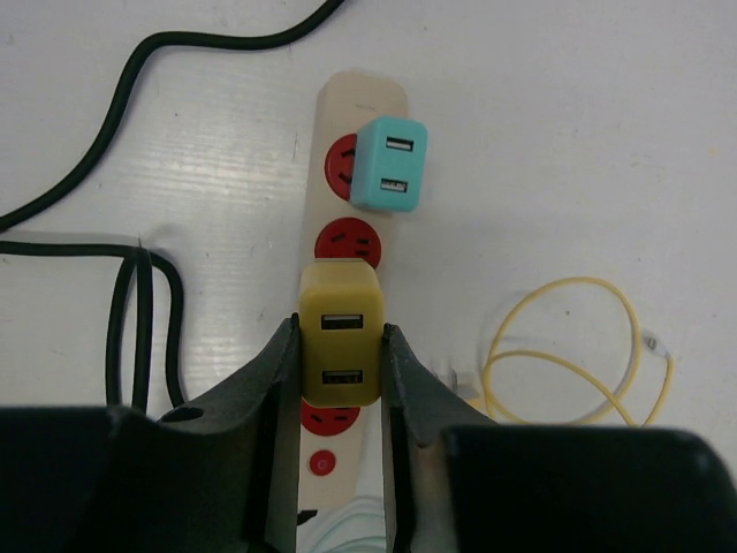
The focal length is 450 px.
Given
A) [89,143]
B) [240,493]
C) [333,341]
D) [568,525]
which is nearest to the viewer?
[568,525]

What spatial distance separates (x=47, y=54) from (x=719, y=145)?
0.421 metres

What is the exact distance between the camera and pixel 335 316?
13.2 cm

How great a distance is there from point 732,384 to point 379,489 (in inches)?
11.26

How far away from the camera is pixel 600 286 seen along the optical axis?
31.3 centimetres

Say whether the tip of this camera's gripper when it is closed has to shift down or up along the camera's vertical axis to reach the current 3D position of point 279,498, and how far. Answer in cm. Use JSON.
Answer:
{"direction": "down", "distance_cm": 2.6}

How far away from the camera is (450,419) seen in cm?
7.5

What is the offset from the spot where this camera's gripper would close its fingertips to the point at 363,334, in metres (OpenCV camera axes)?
(0.005, -0.001, -0.016)

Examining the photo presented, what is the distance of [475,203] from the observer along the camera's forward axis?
0.942 ft

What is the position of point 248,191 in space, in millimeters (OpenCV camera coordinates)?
(-69, -51, 261)

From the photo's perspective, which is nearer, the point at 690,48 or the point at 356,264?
the point at 356,264

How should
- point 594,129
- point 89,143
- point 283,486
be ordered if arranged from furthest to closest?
1. point 594,129
2. point 89,143
3. point 283,486

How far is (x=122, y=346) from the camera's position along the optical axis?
26.0 cm

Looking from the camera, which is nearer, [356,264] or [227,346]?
[356,264]

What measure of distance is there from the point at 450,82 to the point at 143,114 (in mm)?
178

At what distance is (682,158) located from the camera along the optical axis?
0.309m

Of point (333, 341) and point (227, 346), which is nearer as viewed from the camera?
point (333, 341)

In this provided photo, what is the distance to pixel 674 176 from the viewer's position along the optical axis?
1.016 feet

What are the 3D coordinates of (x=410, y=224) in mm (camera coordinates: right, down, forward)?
(27, -34, 281)

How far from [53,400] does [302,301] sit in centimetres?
21.7

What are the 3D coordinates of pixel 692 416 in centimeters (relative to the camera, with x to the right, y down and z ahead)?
(25.2, 10.6, 34.5)

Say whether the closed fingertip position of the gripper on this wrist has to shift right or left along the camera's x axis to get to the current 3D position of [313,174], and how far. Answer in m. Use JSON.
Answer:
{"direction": "left", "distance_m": 0.022}

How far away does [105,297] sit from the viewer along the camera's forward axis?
255 millimetres

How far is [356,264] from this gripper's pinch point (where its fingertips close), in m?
0.023

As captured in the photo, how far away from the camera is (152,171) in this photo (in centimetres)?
25.0

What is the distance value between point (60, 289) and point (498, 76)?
28.7 cm

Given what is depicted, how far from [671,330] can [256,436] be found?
1.165ft
